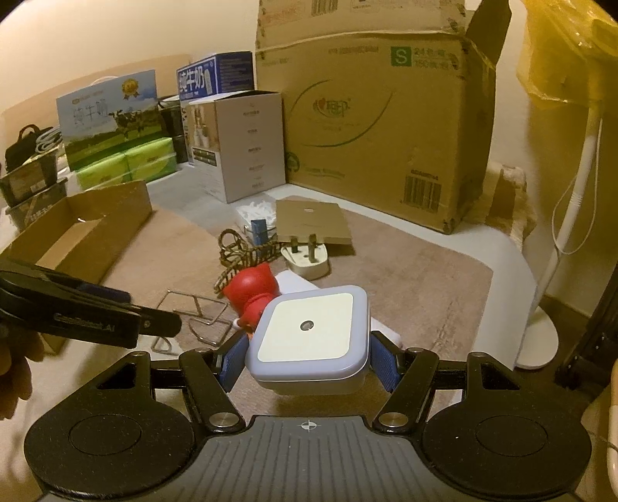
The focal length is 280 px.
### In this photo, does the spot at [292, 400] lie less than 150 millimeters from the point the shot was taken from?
No

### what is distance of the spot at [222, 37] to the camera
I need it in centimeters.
Approximately 123.5 centimeters.

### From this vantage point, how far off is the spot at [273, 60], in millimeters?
It's 421 millimeters away.

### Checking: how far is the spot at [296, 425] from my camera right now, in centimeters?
It's roughly 5.7 centimeters from the lens.

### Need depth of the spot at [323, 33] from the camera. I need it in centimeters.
I'd estimate 33.2 centimeters.

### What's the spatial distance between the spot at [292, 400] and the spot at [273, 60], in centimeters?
Roughly 52.3 centimeters in a straight line.

